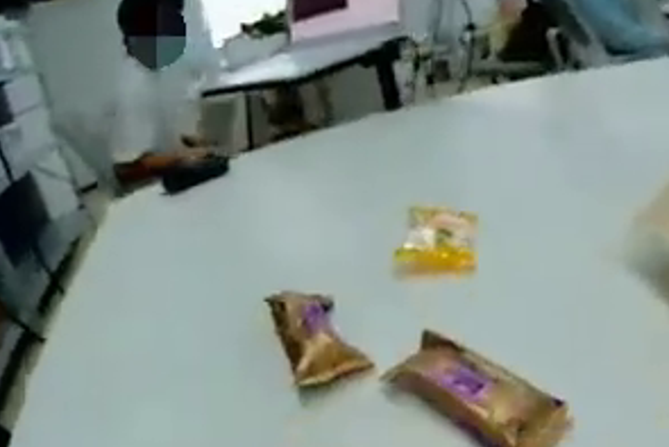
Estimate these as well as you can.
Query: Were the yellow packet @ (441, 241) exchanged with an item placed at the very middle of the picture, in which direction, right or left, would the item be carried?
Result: right
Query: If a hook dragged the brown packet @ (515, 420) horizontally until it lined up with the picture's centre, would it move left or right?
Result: left
